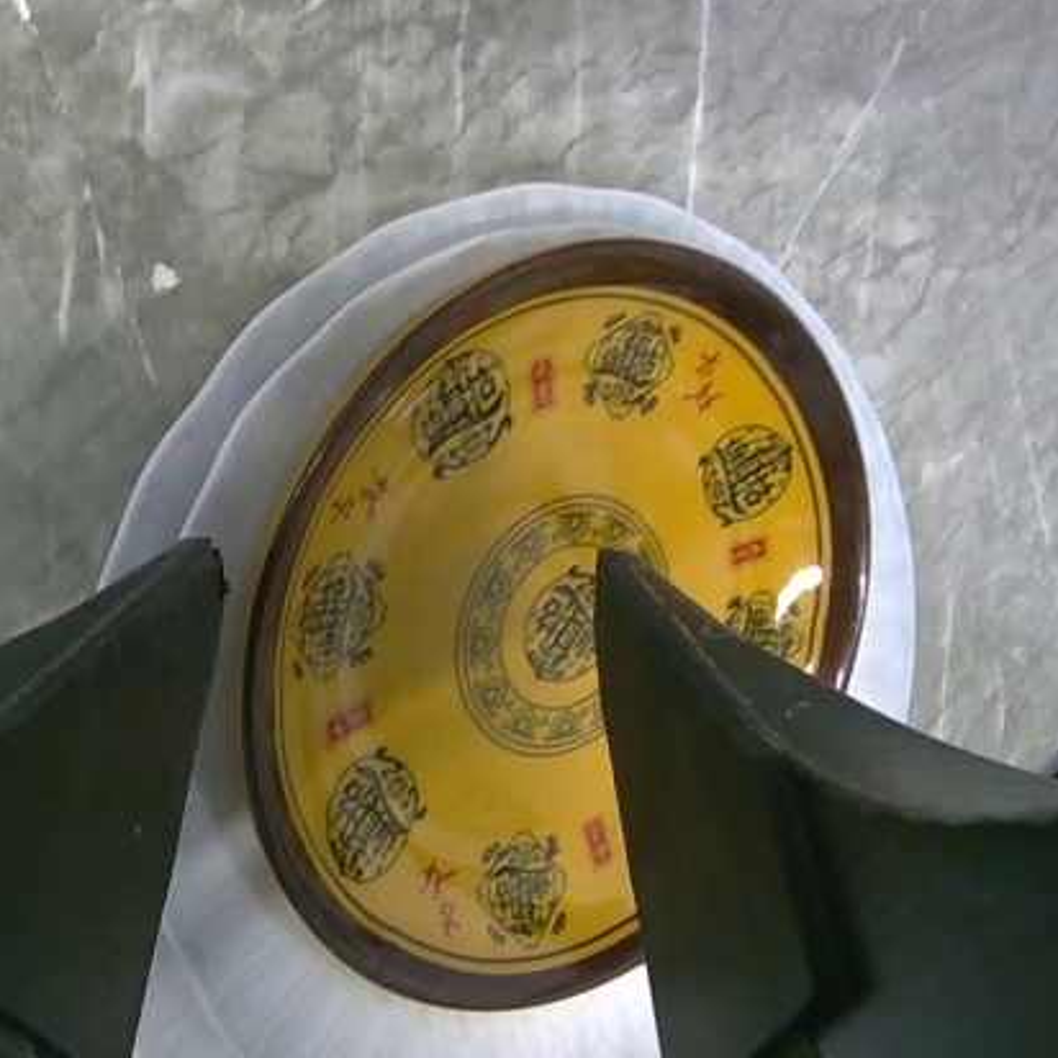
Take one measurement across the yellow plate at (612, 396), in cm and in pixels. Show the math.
Real size ≈ 14.7 cm
Edges: (310, 925), (775, 298)
Apparent size = √((775 - 310)² + (925 - 298)²) = 781 px
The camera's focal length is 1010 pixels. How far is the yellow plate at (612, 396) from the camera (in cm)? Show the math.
Distance from the camera = focal length × real size / apparent size = 1010 × 14.7 / 781 = 19.0 cm
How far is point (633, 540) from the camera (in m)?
0.211
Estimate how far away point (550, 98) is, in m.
0.244
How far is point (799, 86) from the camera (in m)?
0.288
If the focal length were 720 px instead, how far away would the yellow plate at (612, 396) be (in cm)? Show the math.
Distance from the camera = focal length × real size / apparent size = 720 × 14.7 / 781 = 13.6 cm
